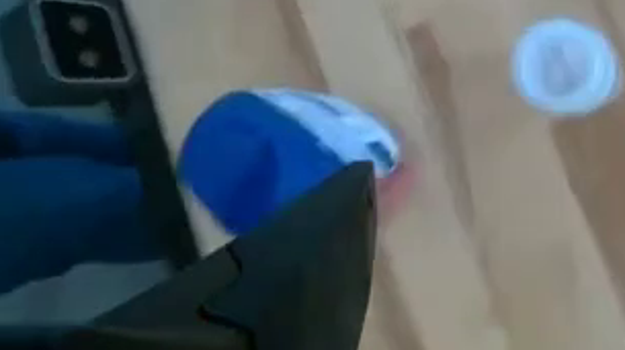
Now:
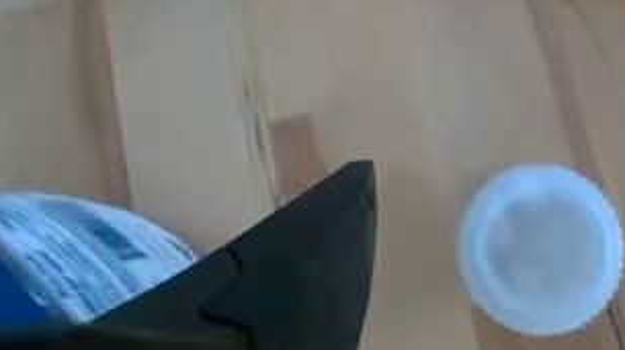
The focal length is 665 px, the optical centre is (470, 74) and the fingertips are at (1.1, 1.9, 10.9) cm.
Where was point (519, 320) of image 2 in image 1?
[553, 107]
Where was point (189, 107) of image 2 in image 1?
[352, 28]
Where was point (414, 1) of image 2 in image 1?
out of view
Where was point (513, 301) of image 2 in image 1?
[549, 97]
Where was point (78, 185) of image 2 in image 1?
[296, 81]
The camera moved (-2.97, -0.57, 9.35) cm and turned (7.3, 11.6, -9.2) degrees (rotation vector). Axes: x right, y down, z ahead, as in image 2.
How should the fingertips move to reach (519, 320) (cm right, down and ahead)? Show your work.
In image 1: (553, 107)
Lens distortion: small
With the camera's turn undone = (553, 107) rotated by (-7.3, -11.6, 9.2) degrees = (405, 195)
Parallax in y = 195 - 320 = -125 px
Pixels from centre = 195 - 74 = 121 px
Depth = (focal length * move down - pixels from centre * move ahead) / parallax = (665 * (-0.57) - 121 * 9.35) / (-125) = (-379.05 - 1131.35) / (-125) = -1510.4 / (-125) = 12.1 cm
Right of the camera = (x - centre x) * depth / focal length = (519 - 470) * 12.1 / 665 = 0.9 cm
Down from the camera = (y - centre y) * depth / focal length = (320 - 74) * 12.1 / 665 = 4.5 cm
From the fingertips = (right, down, depth) - fingertips = (0.9, 4.5, 12.1) - (1.1, 1.9, 10.9) = (-0.2, 2.6, 1.2) cm
Would the fingertips close on that exact spot? no
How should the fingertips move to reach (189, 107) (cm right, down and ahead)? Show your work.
In image 1: (352, 28)
Lens distortion: small
With the camera's turn undone = (352, 28) rotated by (-7.3, -11.6, 9.2) degrees = (209, 82)
Parallax in y = 82 - 107 = -25 px
Pixels from centre = 82 - 74 = 8 px
Depth = (focal length * move down - pixels from centre * move ahead) / parallax = (665 * (-0.57) - 8 * 9.35) / (-25) = (-379.05 - 74.8) / (-25) = -453.85 / (-25) = 18.2 cm
Right of the camera = (x - centre x) * depth / focal length = (189 - 470) * 18.2 / 665 = -7.7 cm
Down from the camera = (y - centre y) * depth / focal length = (107 - 74) * 18.2 / 665 = 0.9 cm
From the fingertips = (right, down, depth) - fingertips = (-7.7, 0.9, 18.2) - (1.1, 1.9, 10.9) = (-8.8, -1.0, 7.3) cm
Would the fingertips close on that exact spot? no
